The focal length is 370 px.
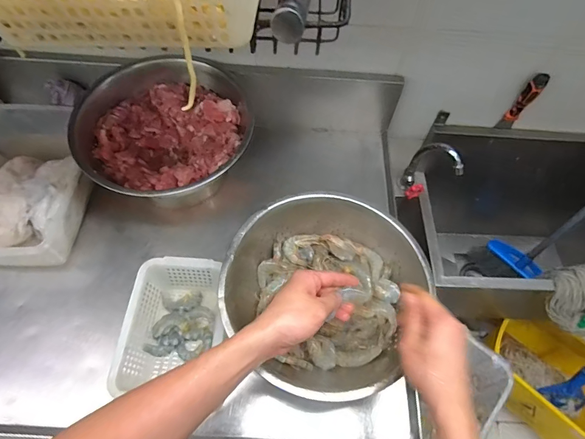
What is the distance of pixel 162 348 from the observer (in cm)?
63.5

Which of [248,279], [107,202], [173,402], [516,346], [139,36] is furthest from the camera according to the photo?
[516,346]

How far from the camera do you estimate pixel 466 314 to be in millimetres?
1230

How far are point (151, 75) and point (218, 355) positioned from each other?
2.032 ft

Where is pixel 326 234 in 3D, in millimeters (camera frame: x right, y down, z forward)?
(65, 28, 704)

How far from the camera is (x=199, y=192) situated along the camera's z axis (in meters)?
0.801

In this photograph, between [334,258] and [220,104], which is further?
[220,104]

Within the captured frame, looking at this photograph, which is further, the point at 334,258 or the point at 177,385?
the point at 334,258

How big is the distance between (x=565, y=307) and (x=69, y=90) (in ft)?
4.083

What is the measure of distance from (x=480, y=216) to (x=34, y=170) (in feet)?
3.765

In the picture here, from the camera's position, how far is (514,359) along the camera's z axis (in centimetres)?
135.1

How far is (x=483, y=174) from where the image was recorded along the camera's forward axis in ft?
3.344

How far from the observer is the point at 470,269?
1316 mm

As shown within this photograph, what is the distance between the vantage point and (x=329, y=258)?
2.220 ft

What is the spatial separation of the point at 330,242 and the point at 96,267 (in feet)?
1.562

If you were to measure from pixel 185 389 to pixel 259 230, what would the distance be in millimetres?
314

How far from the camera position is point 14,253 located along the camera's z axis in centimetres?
64.2

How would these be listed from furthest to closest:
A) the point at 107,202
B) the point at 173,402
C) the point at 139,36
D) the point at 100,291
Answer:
the point at 107,202 > the point at 100,291 > the point at 173,402 > the point at 139,36

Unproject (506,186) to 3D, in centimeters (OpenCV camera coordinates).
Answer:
(60.3, -9.2, 104.6)

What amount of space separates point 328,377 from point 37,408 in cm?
46.9

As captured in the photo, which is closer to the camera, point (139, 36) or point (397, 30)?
point (139, 36)

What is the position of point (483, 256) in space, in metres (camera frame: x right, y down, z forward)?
(0.657, 0.127, 1.279)

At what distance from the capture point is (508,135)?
3.087ft
